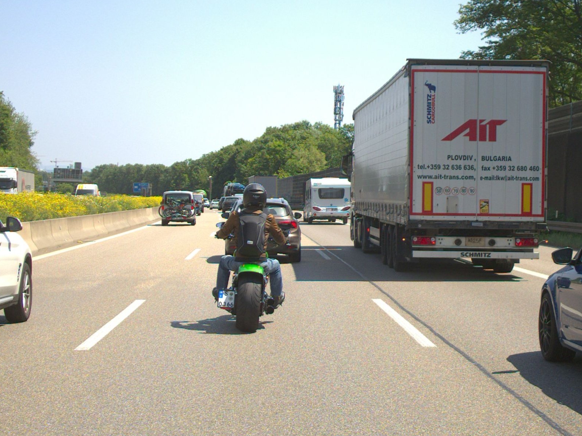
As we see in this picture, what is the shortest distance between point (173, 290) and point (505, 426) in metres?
12.5

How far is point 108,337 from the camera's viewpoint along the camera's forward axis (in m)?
13.7

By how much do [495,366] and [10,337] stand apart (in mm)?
5337

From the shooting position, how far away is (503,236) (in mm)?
24013

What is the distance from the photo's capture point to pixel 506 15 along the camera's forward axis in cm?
7642

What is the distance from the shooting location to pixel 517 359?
1203 cm

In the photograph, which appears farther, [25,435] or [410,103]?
[410,103]

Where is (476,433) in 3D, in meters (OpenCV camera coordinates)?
(1.21, 1.40, 8.24)

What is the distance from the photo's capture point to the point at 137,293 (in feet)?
64.1

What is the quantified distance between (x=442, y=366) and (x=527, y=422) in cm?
290

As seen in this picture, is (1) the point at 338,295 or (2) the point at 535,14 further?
(2) the point at 535,14

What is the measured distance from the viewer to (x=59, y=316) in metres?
15.9

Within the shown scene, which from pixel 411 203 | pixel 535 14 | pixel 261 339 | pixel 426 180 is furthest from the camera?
pixel 535 14

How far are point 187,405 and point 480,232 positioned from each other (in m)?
19.4

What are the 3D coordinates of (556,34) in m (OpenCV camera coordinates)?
(15.18, -10.44, 72.27)

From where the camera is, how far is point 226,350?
12.7 metres

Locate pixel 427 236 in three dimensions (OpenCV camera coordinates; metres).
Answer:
(2.66, 0.35, 24.54)

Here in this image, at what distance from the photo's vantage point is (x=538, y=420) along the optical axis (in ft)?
28.7

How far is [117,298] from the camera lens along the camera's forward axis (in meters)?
18.8

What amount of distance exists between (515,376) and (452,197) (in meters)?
11.9

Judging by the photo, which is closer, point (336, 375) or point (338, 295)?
point (336, 375)

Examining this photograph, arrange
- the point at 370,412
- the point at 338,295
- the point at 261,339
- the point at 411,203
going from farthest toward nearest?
the point at 411,203
the point at 338,295
the point at 261,339
the point at 370,412

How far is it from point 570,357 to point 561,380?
1.20ft
